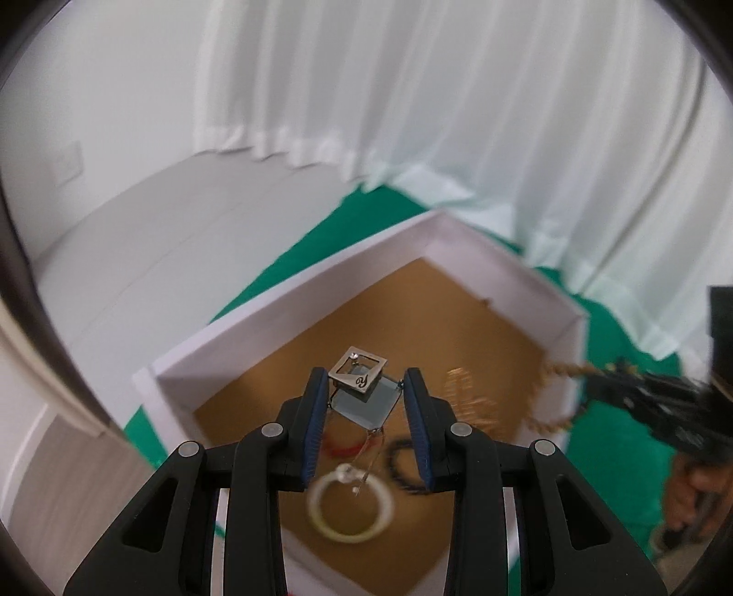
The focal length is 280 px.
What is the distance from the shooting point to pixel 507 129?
44.8 cm

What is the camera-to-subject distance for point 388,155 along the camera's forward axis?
56.0 cm

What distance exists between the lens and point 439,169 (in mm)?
572

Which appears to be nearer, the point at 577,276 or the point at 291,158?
the point at 577,276

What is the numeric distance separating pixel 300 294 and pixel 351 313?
4.30 inches

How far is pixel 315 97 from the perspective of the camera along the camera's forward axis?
545 millimetres

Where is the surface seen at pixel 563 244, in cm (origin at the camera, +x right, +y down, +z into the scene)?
(45.5, -13.3, 51.6)

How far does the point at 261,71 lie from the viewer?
500 millimetres

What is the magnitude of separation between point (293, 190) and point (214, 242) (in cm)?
24.5

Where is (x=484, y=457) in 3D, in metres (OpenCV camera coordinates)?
(0.032, 0.041, 0.061)

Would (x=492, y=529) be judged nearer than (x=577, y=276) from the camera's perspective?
Yes

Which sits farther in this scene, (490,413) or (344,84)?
(344,84)

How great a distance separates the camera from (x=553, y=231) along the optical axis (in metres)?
0.505

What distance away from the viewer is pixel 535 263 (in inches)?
21.86

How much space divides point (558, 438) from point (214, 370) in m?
0.327

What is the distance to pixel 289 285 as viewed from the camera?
24.9 centimetres

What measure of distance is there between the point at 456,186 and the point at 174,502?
66.5 centimetres
